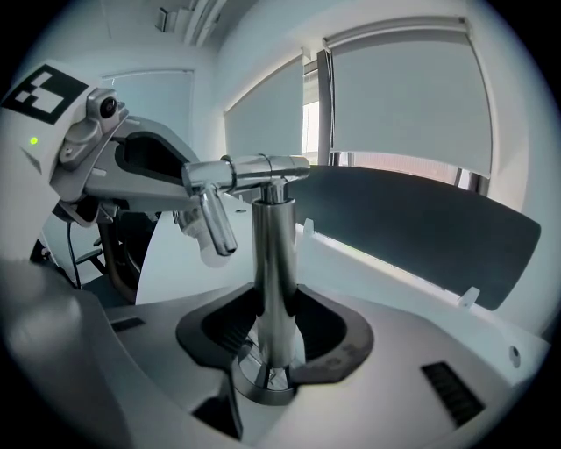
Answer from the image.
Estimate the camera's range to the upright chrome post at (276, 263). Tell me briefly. The upright chrome post at (276, 263) is at a depth of 0.076 m.
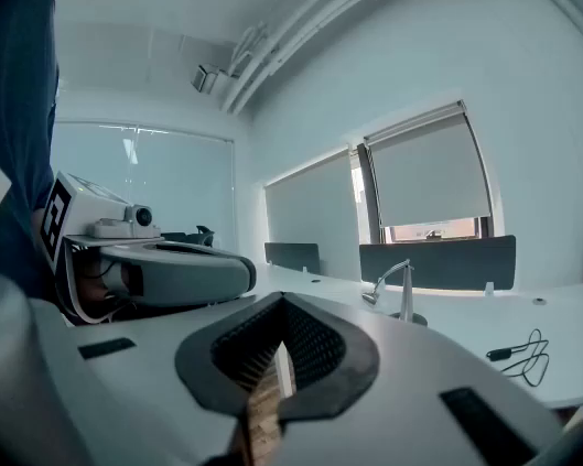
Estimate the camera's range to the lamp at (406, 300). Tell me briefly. The lamp at (406, 300) is at a depth of 0.477 m.
